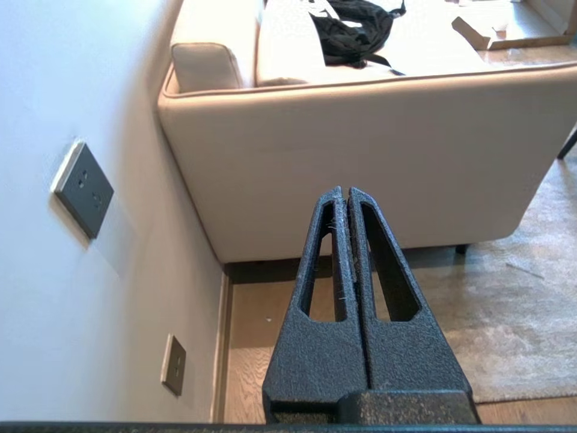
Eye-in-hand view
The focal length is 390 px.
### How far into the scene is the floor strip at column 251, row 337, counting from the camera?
Depth: 113.7 cm.

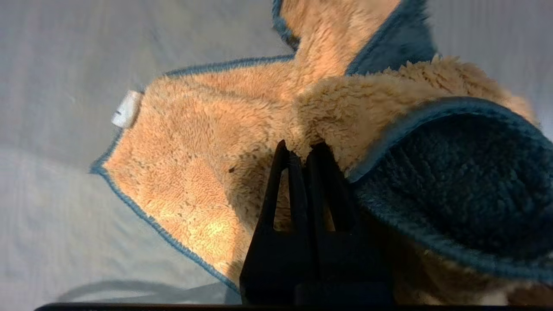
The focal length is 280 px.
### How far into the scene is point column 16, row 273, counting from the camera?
Depth: 17.7 cm.

